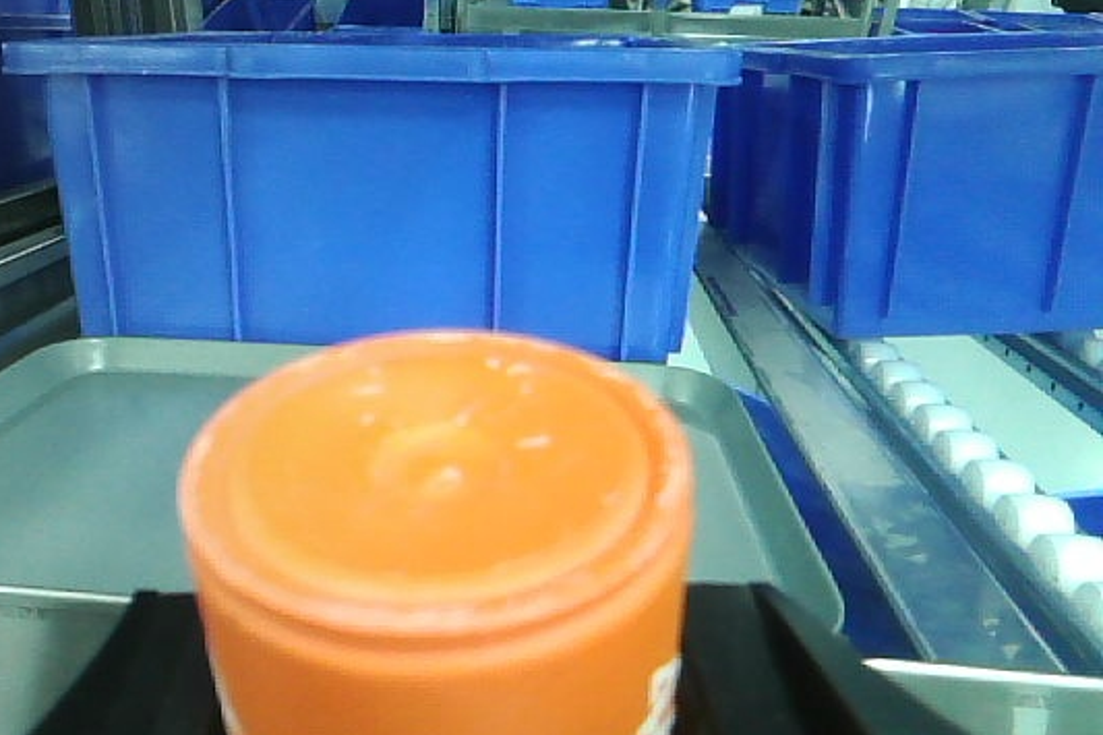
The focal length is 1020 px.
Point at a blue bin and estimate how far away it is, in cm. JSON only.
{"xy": [381, 181], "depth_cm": 51.4}
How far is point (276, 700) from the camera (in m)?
0.080
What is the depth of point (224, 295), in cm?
54.2
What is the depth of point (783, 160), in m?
0.734
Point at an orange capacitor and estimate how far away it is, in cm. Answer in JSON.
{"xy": [439, 535], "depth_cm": 8.0}
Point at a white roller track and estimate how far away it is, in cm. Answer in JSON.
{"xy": [1000, 493], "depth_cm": 44.7}
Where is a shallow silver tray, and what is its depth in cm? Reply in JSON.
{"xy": [7, 473], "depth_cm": 42.5}
